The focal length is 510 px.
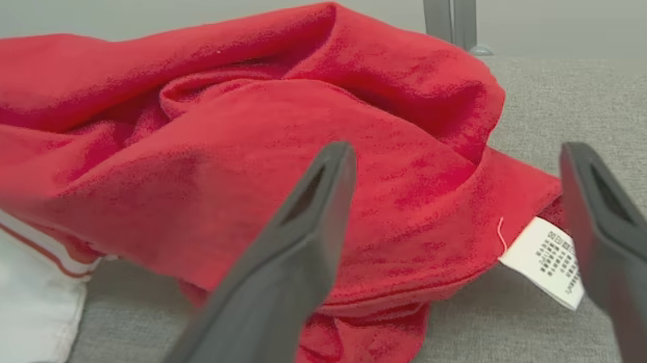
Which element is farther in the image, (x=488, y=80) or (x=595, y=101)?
(x=595, y=101)

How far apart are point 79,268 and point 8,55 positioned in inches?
3.95

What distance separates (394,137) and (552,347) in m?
0.10

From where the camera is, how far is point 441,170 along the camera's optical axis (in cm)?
20.2

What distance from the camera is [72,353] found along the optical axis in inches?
9.96

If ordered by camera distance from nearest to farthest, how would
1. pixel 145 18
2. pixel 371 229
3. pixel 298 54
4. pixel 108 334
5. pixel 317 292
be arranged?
pixel 317 292 < pixel 371 229 < pixel 298 54 < pixel 108 334 < pixel 145 18

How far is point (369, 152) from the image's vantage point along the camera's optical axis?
0.653 feet

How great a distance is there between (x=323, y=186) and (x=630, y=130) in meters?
0.27

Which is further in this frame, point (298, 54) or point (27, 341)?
point (27, 341)

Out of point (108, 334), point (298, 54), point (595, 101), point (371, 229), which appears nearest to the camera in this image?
point (371, 229)

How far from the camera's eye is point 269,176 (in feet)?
0.64

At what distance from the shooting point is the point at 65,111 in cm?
23.5

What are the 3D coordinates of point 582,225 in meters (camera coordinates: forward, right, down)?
(0.085, 0.045, 0.008)

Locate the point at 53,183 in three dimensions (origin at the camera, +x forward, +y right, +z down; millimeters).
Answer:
(213, -96, 0)

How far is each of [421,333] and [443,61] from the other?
0.367ft

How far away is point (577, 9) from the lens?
0.60 metres

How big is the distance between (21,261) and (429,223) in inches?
7.77

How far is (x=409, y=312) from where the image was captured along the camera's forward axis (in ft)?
0.69

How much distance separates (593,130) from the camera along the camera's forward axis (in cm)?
29.0

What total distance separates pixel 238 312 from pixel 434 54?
0.17m

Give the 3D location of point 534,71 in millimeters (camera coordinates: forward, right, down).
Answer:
(366, 160, -83)

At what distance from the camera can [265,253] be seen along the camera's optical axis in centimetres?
8.6

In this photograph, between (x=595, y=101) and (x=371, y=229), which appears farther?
(x=595, y=101)
